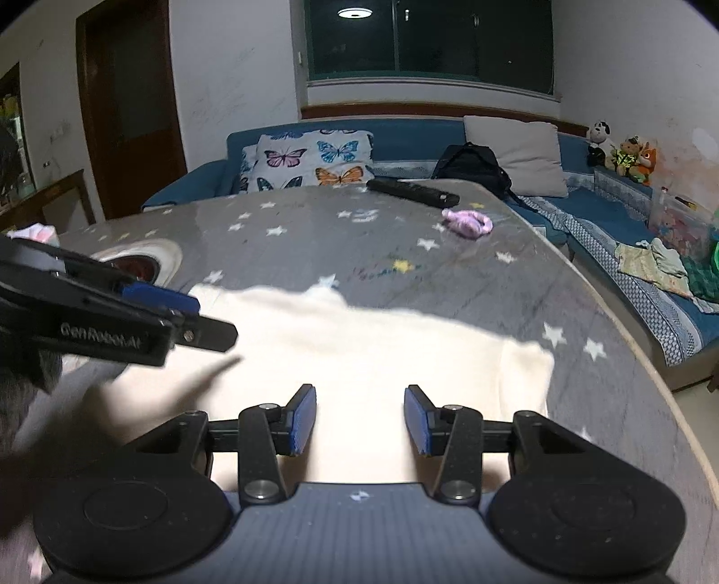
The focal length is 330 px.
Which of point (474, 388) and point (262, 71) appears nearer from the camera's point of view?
point (474, 388)

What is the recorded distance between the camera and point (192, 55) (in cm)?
140.8

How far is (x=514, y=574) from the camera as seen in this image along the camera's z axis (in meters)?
0.033

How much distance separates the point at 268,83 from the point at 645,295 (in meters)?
2.122

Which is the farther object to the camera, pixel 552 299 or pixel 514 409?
pixel 552 299

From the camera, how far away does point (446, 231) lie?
39.6 centimetres

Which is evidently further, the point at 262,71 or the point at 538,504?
the point at 262,71

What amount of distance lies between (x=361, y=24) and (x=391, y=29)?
0.235 metres

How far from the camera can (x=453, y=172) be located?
4.985 feet

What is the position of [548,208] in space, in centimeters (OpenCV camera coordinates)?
(93.5, -50.6, 140.5)

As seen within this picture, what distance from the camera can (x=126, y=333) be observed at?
101mm

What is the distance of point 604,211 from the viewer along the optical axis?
1.362 metres

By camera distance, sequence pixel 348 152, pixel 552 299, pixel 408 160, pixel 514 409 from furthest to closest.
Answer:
pixel 408 160, pixel 348 152, pixel 552 299, pixel 514 409

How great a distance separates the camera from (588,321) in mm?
243

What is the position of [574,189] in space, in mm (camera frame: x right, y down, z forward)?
(1342, -759, 1666)

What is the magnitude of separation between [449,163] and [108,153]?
7.862 feet

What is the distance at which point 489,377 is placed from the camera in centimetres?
16.9

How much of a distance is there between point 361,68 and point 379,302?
2.576m

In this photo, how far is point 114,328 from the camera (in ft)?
0.318

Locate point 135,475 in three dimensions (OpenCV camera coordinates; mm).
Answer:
(-45, 33, 50)

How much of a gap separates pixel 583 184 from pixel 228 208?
209.3 cm

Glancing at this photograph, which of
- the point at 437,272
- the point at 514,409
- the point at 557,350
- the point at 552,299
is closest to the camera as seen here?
the point at 514,409
